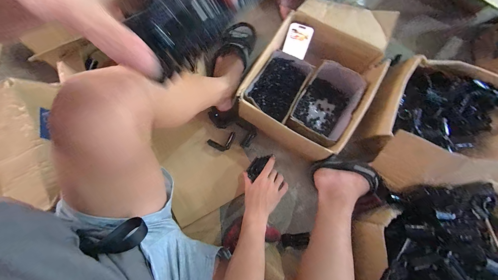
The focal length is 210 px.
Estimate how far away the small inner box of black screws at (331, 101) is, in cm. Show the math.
Endpoints: (345, 67), (307, 138)
Physical size ≈ 23.8 cm
Size in the image = sqrt((345 - 307)^2 + (138 - 67)^2) = 81 px
Distance = focal length * physical size / size in the image = 210 * 23.8 / 81 = 61.7 cm
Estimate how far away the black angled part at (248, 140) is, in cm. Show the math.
Endpoints: (254, 131), (242, 148)
Physical size ≈ 6.0 cm
Size in the image = sqrt((254 - 242)^2 + (148 - 131)^2) = 21 px
Distance = focal length * physical size / size in the image = 210 * 6.0 / 21 = 60.0 cm
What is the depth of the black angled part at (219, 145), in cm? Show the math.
Endpoints: (207, 143), (235, 134)
Physical size ≈ 9.0 cm
Size in the image = sqrt((235 - 207)^2 + (143 - 134)^2) = 29 px
Distance = focal length * physical size / size in the image = 210 * 9.0 / 29 = 65.2 cm
